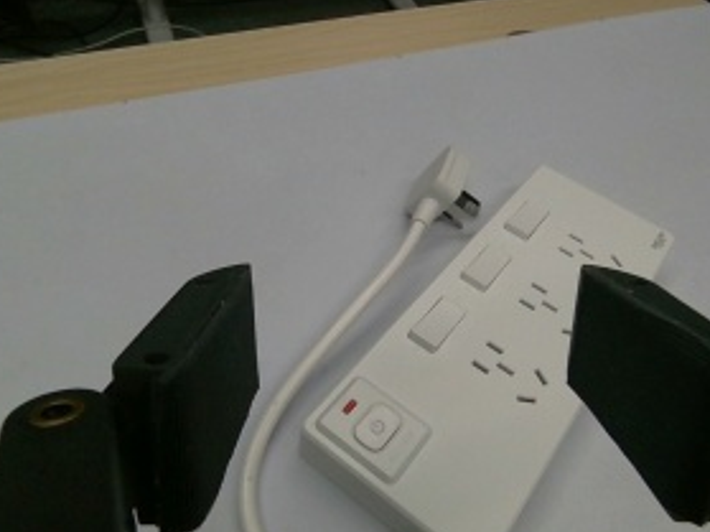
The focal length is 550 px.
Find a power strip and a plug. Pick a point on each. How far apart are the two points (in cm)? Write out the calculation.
Power strip: at (436, 428), depth ~ 22.1 cm
Plug: at (441, 199), depth ~ 29.8 cm
Difference in the image plane ~ 10.6 cm
Depth difference = 29.8 - 22.1 = 7.7 cm
Total distance = sqrt(difference in the image plane**2 + depth difference**2) = sqrt(10.6**2 + 7.7**2) = 13.1 cm
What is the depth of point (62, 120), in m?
0.338
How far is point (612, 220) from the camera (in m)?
0.302
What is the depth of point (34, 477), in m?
0.060
